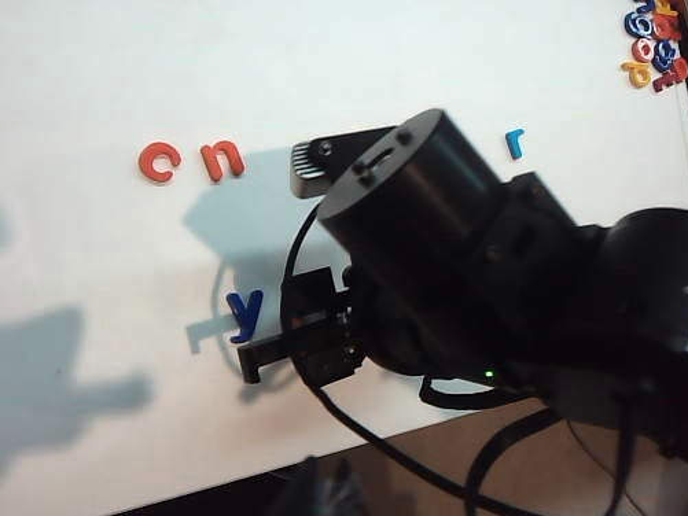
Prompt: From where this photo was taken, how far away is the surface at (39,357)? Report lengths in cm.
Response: 35.9 centimetres.

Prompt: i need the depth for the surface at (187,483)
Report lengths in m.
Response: 0.383 metres.

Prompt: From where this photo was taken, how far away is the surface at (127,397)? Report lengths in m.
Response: 0.375 metres.

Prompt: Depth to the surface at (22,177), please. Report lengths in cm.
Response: 36.4 centimetres.

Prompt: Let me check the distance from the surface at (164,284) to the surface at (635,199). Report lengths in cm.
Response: 42.5 centimetres.

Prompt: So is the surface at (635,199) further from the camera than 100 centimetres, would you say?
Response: No.

